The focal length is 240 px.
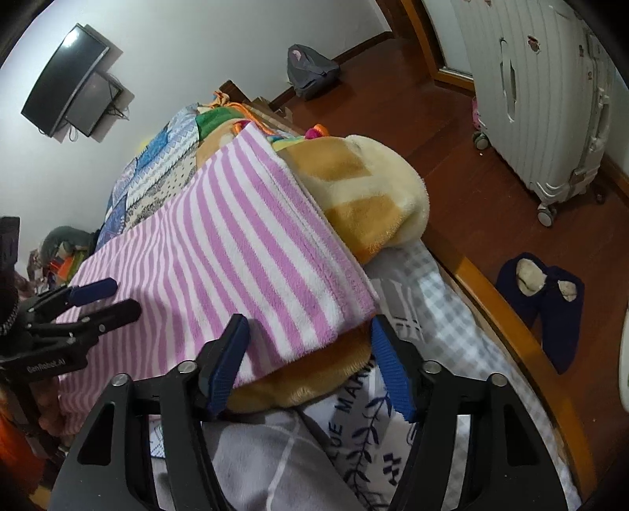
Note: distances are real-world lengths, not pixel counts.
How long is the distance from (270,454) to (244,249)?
11.6cm

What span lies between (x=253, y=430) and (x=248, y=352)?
0.162ft

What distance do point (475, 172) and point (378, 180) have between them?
667mm

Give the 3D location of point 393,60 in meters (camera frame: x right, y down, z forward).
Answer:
(0.564, -1.315, 1.107)

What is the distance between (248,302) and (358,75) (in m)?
1.662

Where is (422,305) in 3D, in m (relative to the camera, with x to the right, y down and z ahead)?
(0.090, 0.034, 0.173)

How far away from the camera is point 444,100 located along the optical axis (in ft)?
2.496

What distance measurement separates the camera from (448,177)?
0.644 metres

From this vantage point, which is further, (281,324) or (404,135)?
(404,135)

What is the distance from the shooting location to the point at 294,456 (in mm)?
96

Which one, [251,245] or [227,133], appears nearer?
[251,245]

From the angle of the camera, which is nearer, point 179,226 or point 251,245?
point 251,245

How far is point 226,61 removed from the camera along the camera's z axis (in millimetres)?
1147

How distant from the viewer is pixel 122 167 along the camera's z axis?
129.0cm

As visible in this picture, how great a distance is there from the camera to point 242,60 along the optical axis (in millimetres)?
1188

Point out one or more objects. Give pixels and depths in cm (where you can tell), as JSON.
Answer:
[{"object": "wooden bed rail", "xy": [511, 315], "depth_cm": 17.1}, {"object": "white suitcase", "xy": [550, 98]}, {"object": "monitor", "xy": [67, 79]}, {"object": "grey backpack", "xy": [311, 71], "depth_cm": 116.3}]

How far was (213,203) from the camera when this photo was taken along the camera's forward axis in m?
0.169

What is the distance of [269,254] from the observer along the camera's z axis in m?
0.129
